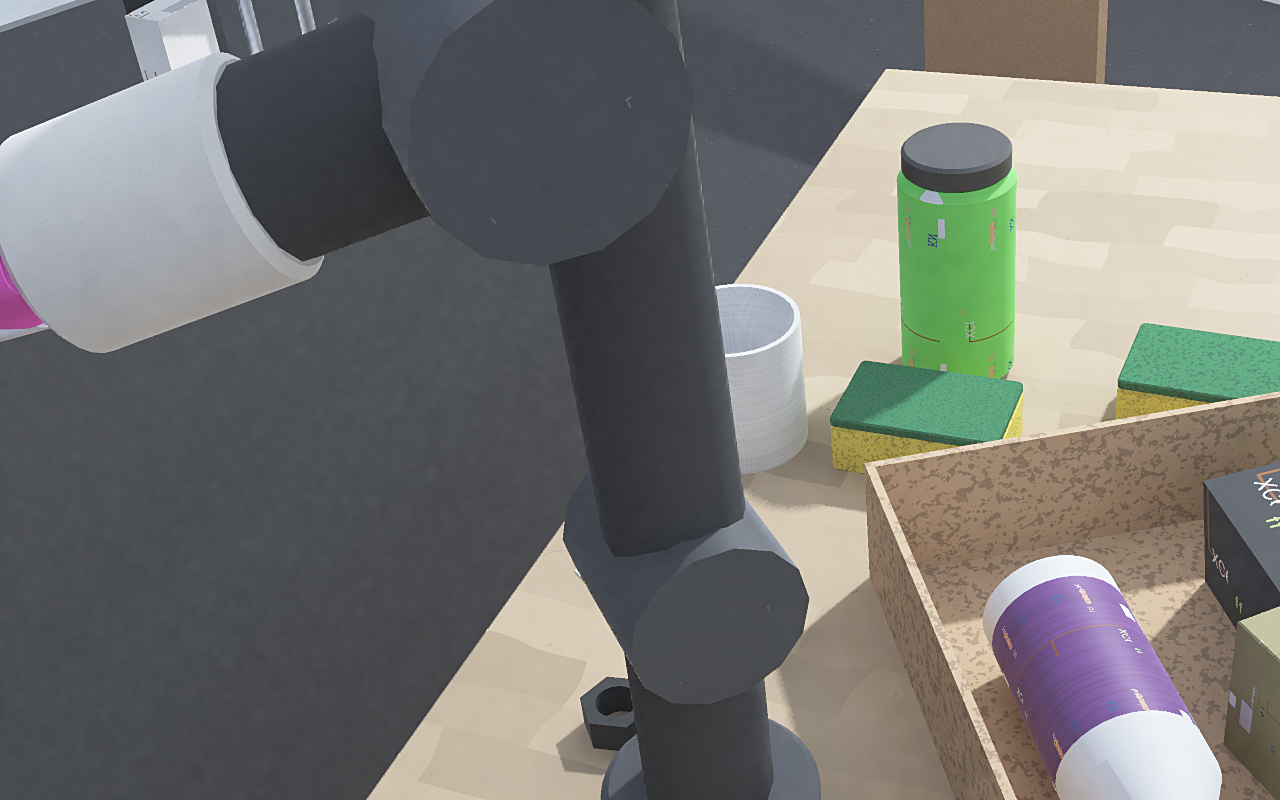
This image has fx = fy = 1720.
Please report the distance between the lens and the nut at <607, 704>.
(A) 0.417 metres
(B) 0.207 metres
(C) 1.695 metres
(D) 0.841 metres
(D) 0.841 metres
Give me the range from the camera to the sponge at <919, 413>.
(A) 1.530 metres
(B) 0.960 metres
(B) 0.960 metres
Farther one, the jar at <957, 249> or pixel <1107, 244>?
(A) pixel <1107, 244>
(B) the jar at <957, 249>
(A) pixel <1107, 244>
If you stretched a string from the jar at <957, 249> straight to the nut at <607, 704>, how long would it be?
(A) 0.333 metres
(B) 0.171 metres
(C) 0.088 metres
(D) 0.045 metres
(A) 0.333 metres
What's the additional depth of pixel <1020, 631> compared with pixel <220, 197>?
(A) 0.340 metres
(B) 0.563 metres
(A) 0.340 metres
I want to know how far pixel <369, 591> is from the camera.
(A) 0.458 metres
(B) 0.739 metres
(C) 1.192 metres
(C) 1.192 metres
